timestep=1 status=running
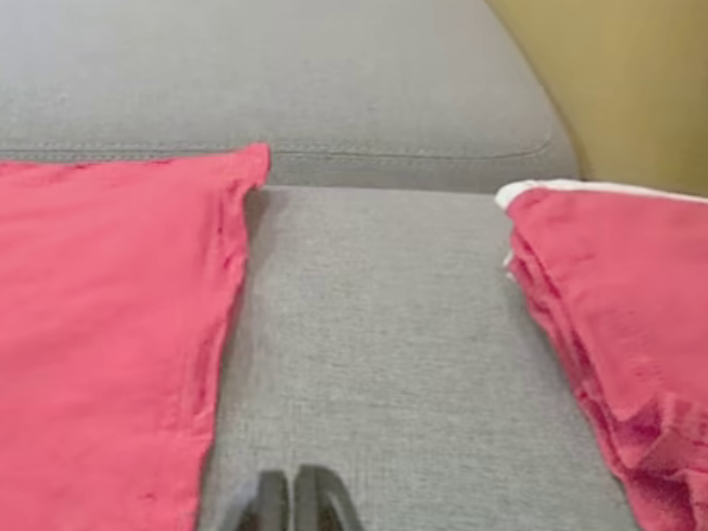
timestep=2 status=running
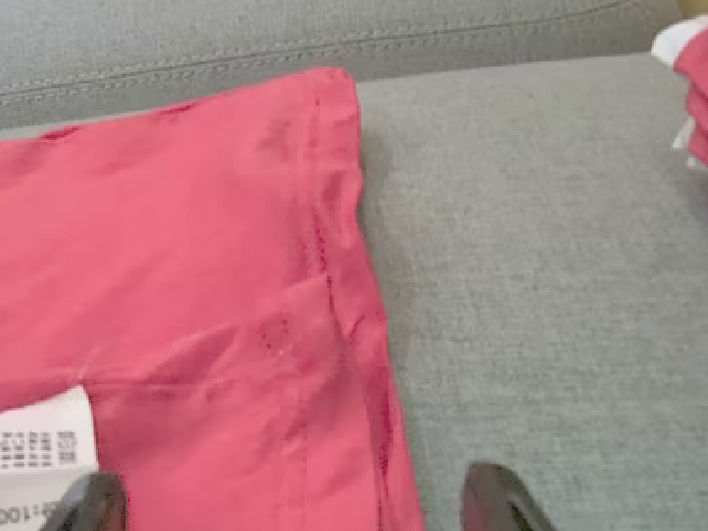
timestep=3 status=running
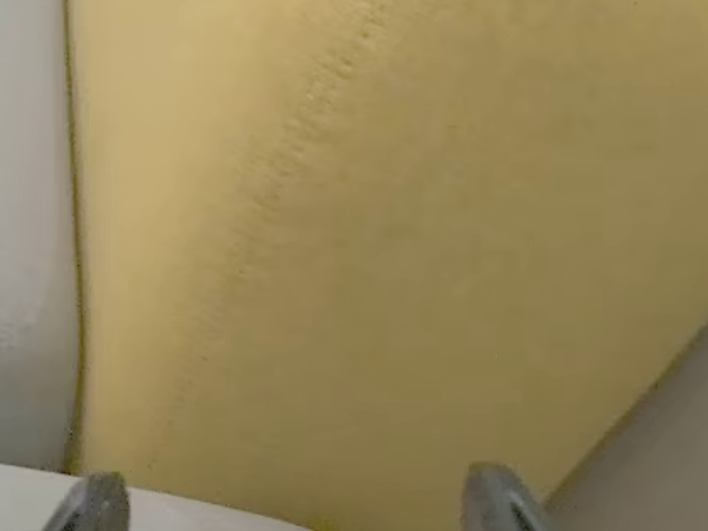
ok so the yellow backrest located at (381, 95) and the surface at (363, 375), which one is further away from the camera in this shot the surface at (363, 375)
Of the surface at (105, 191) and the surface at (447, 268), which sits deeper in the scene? the surface at (105, 191)
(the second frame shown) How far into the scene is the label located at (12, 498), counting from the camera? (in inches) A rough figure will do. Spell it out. five inches
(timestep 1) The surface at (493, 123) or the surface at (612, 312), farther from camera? the surface at (493, 123)
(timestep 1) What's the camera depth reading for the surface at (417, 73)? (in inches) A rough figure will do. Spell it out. twenty-five inches
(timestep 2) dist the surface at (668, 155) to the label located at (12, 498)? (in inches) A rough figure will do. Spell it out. eight inches
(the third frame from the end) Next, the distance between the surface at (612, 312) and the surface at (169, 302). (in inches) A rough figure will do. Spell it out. five inches
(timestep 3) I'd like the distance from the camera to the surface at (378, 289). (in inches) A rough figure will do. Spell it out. sixteen inches
